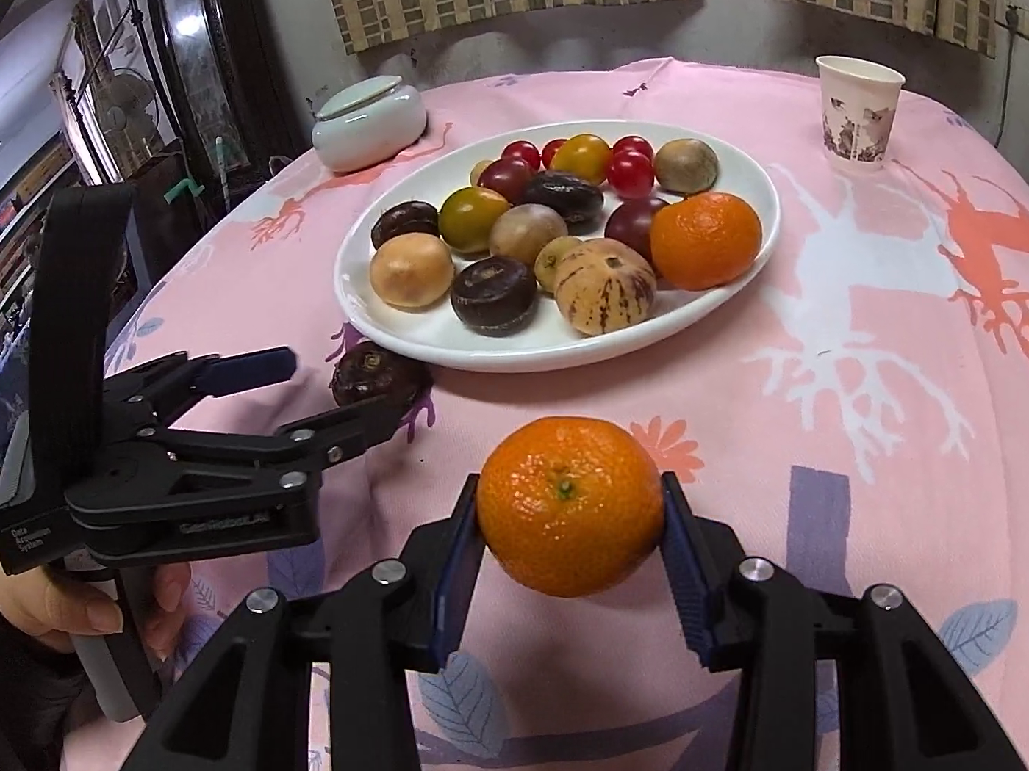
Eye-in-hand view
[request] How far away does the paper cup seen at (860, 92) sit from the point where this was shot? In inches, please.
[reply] roughly 8.9 inches
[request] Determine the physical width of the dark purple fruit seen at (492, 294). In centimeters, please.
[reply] roughly 4.0 centimeters
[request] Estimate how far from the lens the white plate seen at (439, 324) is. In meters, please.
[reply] roughly 0.220 meters
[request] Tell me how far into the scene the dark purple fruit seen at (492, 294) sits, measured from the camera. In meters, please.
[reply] roughly 0.195 meters
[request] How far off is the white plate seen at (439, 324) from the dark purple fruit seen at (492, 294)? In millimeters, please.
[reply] roughly 42 millimeters
